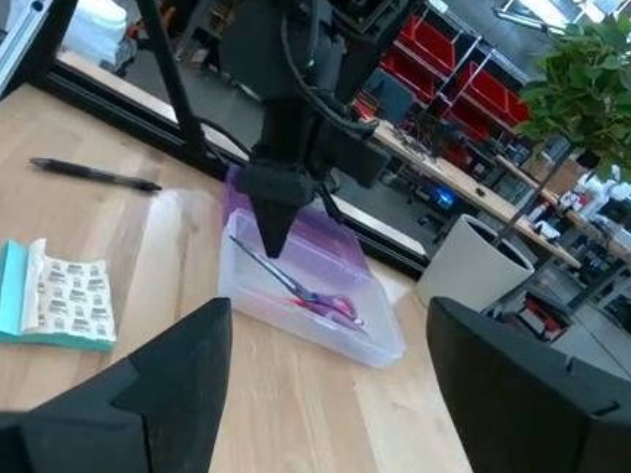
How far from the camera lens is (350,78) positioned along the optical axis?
0.593 metres

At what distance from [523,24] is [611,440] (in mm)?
5510

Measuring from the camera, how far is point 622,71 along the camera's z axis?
1.878ft

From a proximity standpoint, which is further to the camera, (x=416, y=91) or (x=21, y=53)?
(x=416, y=91)

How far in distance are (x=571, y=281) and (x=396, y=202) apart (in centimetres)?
150.2

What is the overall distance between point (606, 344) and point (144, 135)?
15.145ft

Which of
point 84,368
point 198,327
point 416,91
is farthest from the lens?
point 416,91

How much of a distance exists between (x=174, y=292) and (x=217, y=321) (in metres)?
0.346

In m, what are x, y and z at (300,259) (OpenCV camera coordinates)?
(-0.018, 0.027, 0.556)

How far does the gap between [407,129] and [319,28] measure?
324.3cm

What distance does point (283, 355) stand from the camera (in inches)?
17.36

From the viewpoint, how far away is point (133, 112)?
2.027 ft

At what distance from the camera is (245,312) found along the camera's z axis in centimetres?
45.2

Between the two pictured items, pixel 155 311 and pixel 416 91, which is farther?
pixel 416 91

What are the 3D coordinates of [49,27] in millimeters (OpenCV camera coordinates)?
(-303, -238, 514)

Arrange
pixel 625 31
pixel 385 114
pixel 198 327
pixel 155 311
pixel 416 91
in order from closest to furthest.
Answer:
pixel 198 327, pixel 155 311, pixel 625 31, pixel 385 114, pixel 416 91

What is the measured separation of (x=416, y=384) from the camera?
54.5 centimetres

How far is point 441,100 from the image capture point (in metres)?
4.634

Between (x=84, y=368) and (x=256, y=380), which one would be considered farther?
(x=256, y=380)

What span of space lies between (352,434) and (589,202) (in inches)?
133.15

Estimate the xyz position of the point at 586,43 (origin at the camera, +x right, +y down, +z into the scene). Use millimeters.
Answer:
(333, -239, 603)

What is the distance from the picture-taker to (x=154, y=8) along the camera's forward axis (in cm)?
53.3

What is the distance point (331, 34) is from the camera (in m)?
0.343
